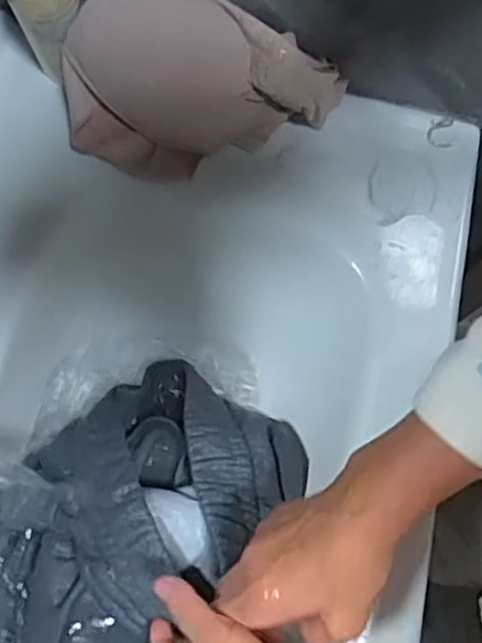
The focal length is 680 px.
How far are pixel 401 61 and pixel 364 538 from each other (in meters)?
0.371

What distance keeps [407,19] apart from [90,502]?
44.4 centimetres

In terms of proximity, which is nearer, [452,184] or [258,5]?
[258,5]

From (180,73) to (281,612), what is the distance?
398 mm

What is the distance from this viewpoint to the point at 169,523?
53.5cm

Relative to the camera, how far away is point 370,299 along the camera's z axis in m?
0.582

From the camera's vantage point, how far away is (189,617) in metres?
0.440

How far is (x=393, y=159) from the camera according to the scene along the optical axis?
0.590 metres

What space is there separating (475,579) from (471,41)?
0.726 meters

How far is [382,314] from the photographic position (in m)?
0.582

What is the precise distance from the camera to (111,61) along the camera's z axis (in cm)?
52.8

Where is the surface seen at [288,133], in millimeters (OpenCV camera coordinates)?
(41, -166, 580)

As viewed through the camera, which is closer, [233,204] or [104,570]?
[104,570]

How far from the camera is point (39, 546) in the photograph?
57.9cm

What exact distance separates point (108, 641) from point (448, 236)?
0.428 metres

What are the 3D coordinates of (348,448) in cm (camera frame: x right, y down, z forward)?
(8.7, 10.0, 57.9)

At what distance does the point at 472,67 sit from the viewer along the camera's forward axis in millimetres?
536

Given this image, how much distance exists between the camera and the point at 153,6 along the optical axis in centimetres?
50.6

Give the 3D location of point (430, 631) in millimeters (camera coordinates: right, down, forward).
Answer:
(281, 452, 1091)

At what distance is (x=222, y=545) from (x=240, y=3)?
16.38 inches
